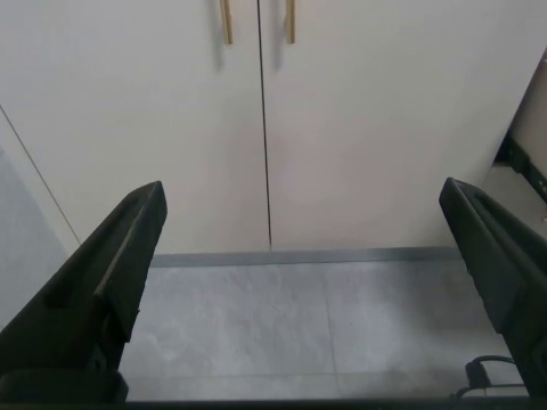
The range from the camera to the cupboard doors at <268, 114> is 0.60 metres.
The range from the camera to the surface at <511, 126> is 0.65 metres.
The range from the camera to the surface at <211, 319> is 0.85 metres.
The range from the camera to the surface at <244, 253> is 0.92 metres.
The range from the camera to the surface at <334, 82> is 0.57 metres.
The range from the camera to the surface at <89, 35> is 0.51 metres.
